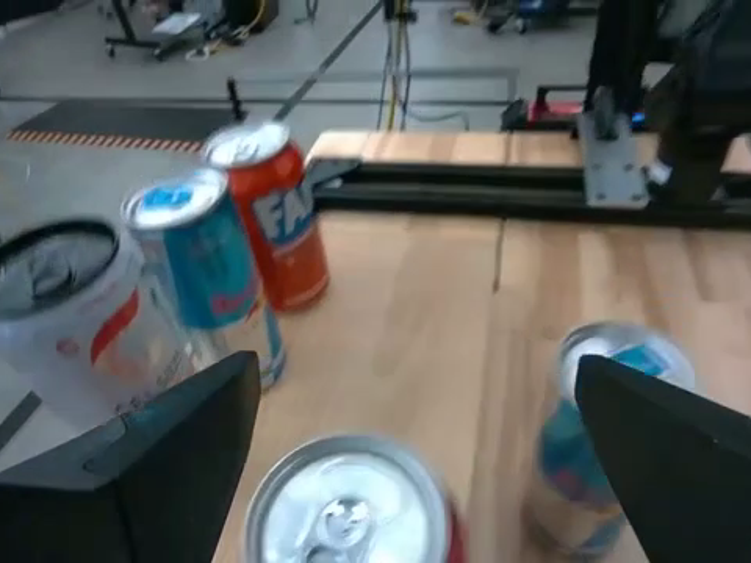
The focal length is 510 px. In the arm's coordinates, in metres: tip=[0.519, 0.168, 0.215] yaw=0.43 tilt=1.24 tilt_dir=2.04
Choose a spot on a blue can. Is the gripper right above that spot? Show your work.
Blue can: at (179, 213)
Going straight down, the gripper lands at: (431, 485)
Gap right in the picture ≈ -0.106 m
Gap up in the picture ≈ 0.132 m
Picture right, in the arm's axes = (cos(yaw), sin(yaw)) = (cos(0.43), sin(0.43)) = (0.909, 0.417)
Picture up, in the arm's axes = (-sin(yaw), cos(yaw)) = (-0.417, 0.909)
Move = gap right × picture right + gap up × picture up = -0.106 × (0.909, 0.417) + 0.132 × (-0.417, 0.909) = (-0.151, 0.076) m
Target = tip + move = (0.519, 0.168) + (-0.151, 0.076) = (0.368, 0.244) m
Length of the move = √((-0.151)² + 0.076²) = 0.169 m
Lined up (within 0.02 m)? 0.169 ≥ 0.02, so no
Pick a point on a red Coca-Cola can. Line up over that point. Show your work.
Red Coca-Cola can: at (354, 505)
Going straight down, the gripper lands at: (431, 485)
Gap right in the picture ≈ -0.022 m
Gap up in the picture ≈ -0.004 m
Picture right, in the arm's axes = (cos(yaw), sin(yaw)) = (cos(0.43), sin(0.43)) = (0.909, 0.417)
Picture up, in the arm's axes = (-sin(yaw), cos(yaw)) = (-0.417, 0.909)
Move = gap right × picture right + gap up × picture up = -0.022 × (0.909, 0.417) + (-0.004) × (-0.417, 0.909) = (-0.018, -0.013) m
Target = tip + move = (0.519, 0.168) + (-0.018, -0.013) = (0.501, 0.155) m
Length of the move = √((-0.018)² + (-0.013)²) = 0.022 m
Lined up already (within 0.02 m)? 0.022 ≥ 0.02, so no
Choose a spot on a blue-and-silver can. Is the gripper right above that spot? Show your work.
Blue-and-silver can: at (576, 518)
Going straight down, the gripper lands at: (431, 485)
Gap right in the picture ≈ 0.067 m
Gap up in the picture ≈ 0.043 m (measured parallel to the ground, though from here the point appears below the landing spot)
Picture right, in the arm's axes = (cos(yaw), sin(yaw)) = (cos(0.43), sin(0.43)) = (0.909, 0.417)
Picture up, in the arm's axes = (-sin(yaw), cos(yaw)) = (-0.417, 0.909)
Move = gap right × picture right + gap up × picture up = 0.067 × (0.909, 0.417) + 0.043 × (-0.417, 0.909) = (0.043, 0.067) m
Target = tip + move = (0.519, 0.168) + (0.043, 0.067) = (0.562, 0.235) m
Length of the move = √(0.043² + 0.067²) = 0.080 m
Lined up (within 0.02 m)? 0.080 ≥ 0.02, so no
